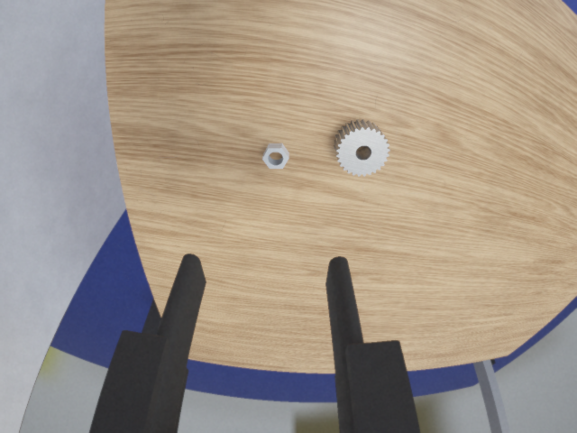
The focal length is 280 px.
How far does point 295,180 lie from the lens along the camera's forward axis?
0.256m

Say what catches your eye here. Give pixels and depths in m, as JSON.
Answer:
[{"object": "gear", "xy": [364, 155], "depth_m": 0.223}, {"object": "nut", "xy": [272, 161], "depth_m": 0.238}]

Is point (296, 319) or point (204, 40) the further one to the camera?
point (296, 319)

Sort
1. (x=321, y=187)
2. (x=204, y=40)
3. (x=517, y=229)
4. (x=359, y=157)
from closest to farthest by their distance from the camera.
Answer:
(x=204, y=40) → (x=359, y=157) → (x=321, y=187) → (x=517, y=229)

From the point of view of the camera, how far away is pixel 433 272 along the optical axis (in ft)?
1.114

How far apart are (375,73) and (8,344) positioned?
757mm

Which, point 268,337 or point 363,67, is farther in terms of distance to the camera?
point 268,337

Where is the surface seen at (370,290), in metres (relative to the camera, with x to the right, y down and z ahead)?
(0.112, 0.101, 0.362)

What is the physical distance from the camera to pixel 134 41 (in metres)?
0.171

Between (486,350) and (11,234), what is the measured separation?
1.142 metres

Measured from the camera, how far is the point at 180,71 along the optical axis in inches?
7.52

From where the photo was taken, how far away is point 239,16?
0.165 meters

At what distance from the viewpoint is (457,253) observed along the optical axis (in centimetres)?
31.6

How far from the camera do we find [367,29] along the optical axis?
0.169 metres

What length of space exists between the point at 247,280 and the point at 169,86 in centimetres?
24.5

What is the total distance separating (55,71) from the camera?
1.325 ft

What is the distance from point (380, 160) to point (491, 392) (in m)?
1.501

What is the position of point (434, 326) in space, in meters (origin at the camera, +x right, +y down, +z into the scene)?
(0.265, 0.200, 0.439)
